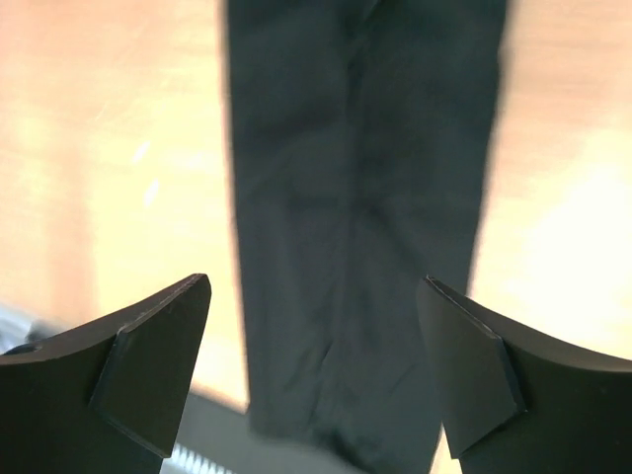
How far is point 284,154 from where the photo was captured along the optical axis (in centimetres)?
32.4

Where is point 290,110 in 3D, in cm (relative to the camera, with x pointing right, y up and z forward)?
(-2.2, 10.2, 31.2)

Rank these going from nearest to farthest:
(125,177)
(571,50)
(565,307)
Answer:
(571,50) < (565,307) < (125,177)

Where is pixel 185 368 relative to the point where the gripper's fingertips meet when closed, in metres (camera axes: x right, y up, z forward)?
(-0.039, -0.024, -0.027)

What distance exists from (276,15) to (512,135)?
0.197 m

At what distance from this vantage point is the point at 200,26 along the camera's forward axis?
1.059 ft

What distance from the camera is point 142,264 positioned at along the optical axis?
1.396ft

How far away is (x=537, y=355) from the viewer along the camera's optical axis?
7.2 cm

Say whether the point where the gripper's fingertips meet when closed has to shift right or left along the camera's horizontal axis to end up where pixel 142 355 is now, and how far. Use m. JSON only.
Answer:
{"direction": "left", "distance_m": 0.040}

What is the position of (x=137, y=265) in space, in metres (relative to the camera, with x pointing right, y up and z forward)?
(-0.200, -0.032, 0.429)

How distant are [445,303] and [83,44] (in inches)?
16.69

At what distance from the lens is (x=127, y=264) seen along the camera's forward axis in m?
0.434

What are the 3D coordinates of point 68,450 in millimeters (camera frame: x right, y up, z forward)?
(-46, -40, 71)

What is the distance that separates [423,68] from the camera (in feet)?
0.880

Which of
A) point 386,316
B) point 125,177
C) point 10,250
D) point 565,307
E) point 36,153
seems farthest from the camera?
point 10,250

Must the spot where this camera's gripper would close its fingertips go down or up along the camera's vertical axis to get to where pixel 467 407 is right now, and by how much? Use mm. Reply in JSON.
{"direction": "down", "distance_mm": 26}

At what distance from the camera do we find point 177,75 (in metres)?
0.344

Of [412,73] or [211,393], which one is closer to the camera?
[412,73]

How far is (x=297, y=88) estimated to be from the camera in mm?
305

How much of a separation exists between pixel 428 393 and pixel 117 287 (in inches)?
14.19

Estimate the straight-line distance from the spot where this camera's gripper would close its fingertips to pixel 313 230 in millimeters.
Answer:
186

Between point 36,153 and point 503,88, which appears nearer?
point 503,88

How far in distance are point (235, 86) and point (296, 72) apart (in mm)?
58

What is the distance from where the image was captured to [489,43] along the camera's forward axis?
250 mm

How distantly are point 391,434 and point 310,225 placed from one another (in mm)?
208

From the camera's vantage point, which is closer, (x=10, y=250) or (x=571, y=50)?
(x=571, y=50)

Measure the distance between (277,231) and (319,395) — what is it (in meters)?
0.168
